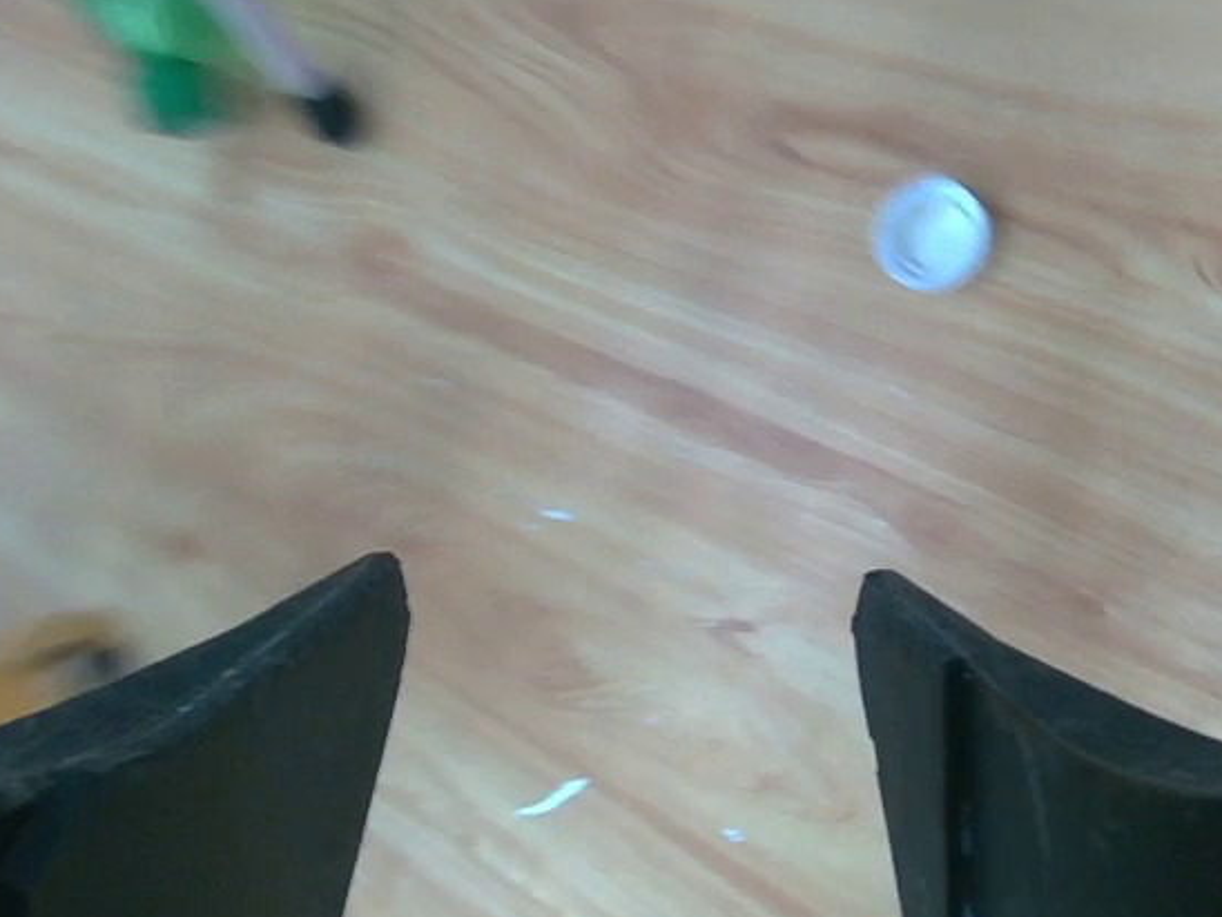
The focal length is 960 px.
Quick check: the light cap at (930,233) wider than 2 cm? Answer: Yes
What is the direct line distance between the light cap at (930,233) and the table at (1180,491)? No need to be exact. Answer: About 10 cm
What's the camera's distance to the table at (1180,491)? No need to be exact. Answer: About 26 cm
what depth is the light cap at (930,233) at
No need to be exact. Answer: About 27 cm
